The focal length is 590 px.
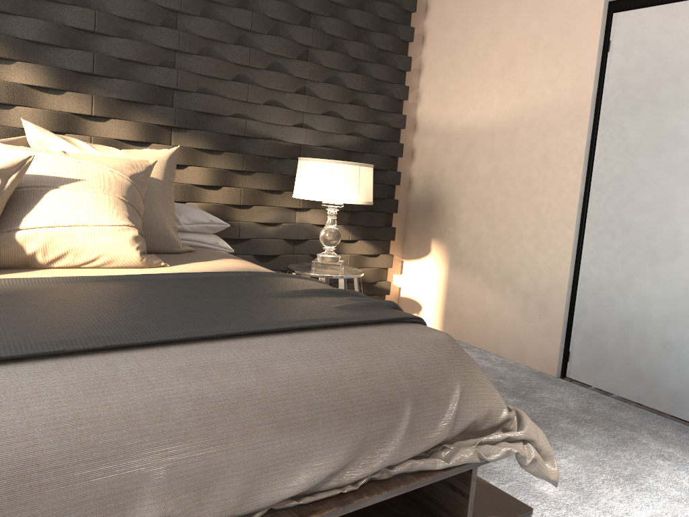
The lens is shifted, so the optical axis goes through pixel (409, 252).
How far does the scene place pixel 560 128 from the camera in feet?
11.1

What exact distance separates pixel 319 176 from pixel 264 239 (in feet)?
2.14

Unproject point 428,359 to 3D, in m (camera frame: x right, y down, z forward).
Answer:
(0.05, 0.31, 1.69)

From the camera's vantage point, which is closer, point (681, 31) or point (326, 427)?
point (326, 427)

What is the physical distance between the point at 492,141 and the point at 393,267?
1.23 m

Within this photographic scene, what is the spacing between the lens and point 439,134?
13.6 ft

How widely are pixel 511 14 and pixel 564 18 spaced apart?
1.37 ft

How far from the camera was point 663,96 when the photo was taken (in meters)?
2.98

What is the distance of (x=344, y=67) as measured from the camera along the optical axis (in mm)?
3784

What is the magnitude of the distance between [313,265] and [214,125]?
96 cm

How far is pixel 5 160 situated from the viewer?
6.04 feet

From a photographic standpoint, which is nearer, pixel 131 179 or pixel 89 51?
pixel 131 179

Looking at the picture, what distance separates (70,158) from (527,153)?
242 centimetres

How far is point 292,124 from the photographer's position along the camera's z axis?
3.63 m

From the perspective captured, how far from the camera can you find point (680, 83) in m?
2.91

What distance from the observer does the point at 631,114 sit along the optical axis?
3106 mm

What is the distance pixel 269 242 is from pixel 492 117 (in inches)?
63.4

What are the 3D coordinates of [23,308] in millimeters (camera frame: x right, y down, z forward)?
(-923, 134, 1416)

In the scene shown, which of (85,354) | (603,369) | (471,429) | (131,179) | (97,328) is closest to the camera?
(85,354)

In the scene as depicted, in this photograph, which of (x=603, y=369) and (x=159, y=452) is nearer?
(x=159, y=452)

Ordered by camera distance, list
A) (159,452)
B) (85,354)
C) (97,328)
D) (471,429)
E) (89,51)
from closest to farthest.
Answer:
(159,452) → (85,354) → (97,328) → (471,429) → (89,51)

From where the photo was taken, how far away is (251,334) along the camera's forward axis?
59.8 inches

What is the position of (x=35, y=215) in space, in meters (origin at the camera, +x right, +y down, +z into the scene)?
(-1.22, -0.12, 1.93)
